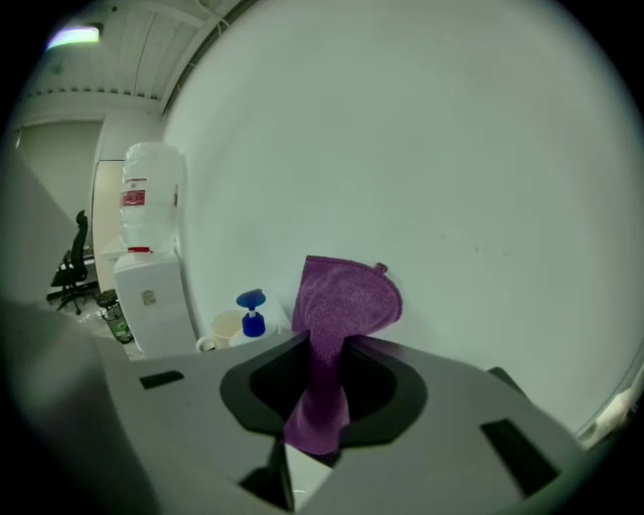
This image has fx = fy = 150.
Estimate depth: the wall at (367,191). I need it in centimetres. The wall at (367,191) sits about 14.2cm away.
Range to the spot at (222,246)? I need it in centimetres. Approximately 30.0cm.
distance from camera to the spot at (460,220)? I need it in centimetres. It's roughly 10.5cm from the lens.
